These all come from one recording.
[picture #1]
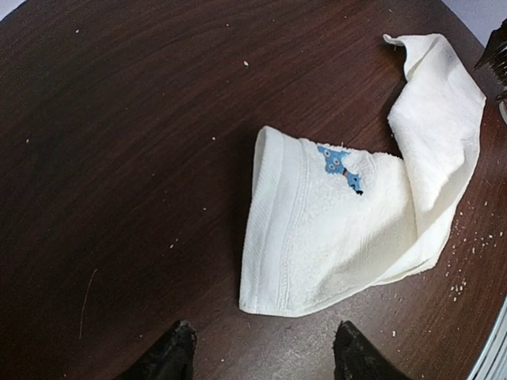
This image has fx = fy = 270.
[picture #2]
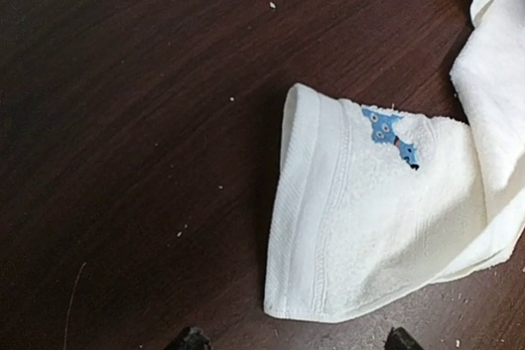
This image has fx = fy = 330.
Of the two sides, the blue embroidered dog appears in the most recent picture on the right.
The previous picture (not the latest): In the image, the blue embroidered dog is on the right.
